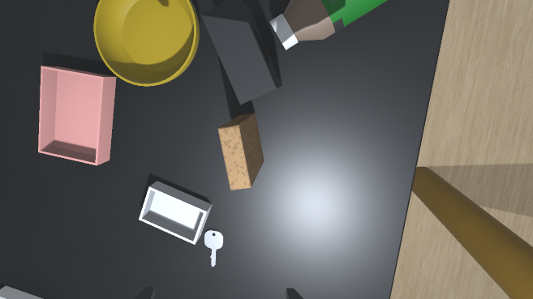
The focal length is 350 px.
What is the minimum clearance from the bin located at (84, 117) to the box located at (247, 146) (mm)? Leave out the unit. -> 146
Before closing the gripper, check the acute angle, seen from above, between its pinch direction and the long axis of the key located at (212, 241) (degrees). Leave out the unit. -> 88
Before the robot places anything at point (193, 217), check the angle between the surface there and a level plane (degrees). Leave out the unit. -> 0
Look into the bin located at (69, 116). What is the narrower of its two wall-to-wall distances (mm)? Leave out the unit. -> 71
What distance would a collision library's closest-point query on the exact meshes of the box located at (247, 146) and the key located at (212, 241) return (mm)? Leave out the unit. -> 89
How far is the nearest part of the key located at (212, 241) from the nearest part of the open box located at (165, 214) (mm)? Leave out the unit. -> 4
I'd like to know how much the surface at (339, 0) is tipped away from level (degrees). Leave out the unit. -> 14
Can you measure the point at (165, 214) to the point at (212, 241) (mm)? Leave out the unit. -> 64
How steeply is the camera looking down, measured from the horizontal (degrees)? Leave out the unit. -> 76
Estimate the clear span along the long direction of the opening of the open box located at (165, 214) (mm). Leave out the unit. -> 64
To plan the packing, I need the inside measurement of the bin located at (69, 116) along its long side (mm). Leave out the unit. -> 94
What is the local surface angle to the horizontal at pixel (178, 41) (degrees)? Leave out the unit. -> 0
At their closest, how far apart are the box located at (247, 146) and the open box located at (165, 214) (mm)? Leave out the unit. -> 66
